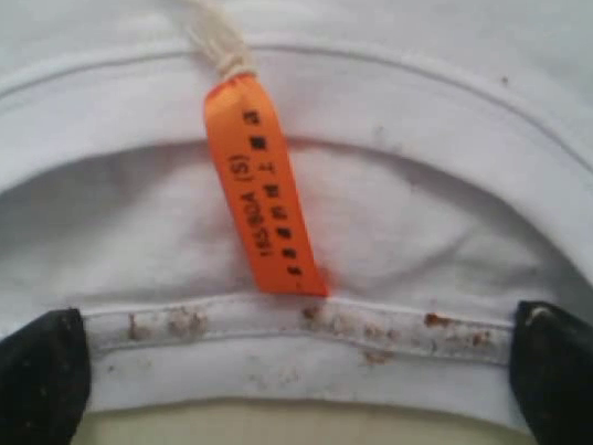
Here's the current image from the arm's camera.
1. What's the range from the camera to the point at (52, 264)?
Roughly 0.120 meters.
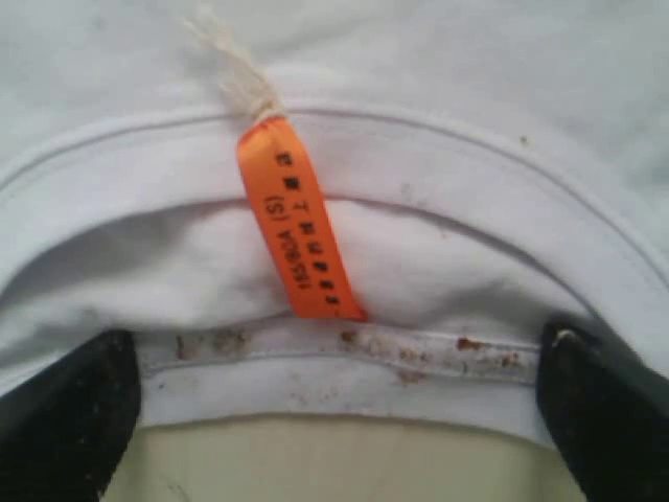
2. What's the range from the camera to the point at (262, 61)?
Roughly 0.111 meters.
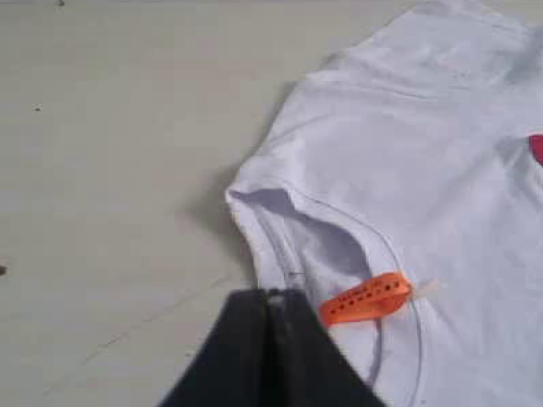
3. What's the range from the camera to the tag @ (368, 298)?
Roughly 0.332 meters.
